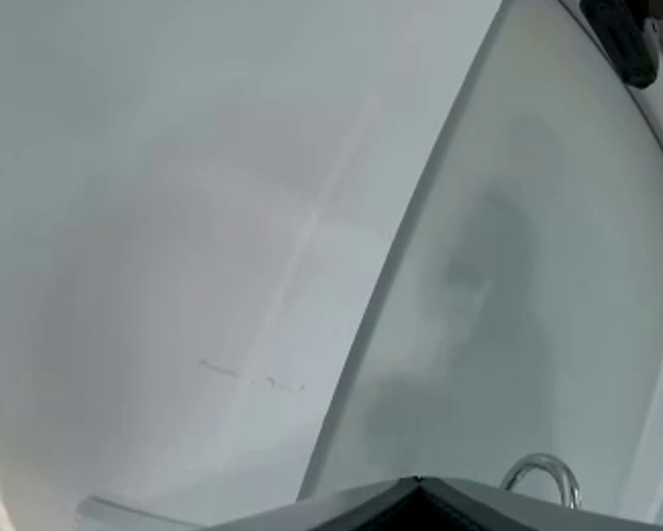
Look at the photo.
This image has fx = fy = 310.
From this vantage point, how far off is the spot at x=606, y=489 (millimetres)?
Answer:
Approximately 676 mm
Tell me the distance from the camera to the spot at x=488, y=301. Measure in millimetres.
Answer:
Approximately 589 mm
How far off is the spot at x=209, y=190 from whoever took this picture (millimetres)?
Answer:
Approximately 339 mm
Which is at less depth: the spot at x=156, y=354 or the spot at x=264, y=190?
Answer:
The spot at x=156, y=354
Need depth of the spot at x=637, y=239 from the camera. Measure in millimetres.
Answer:
Approximately 820 mm
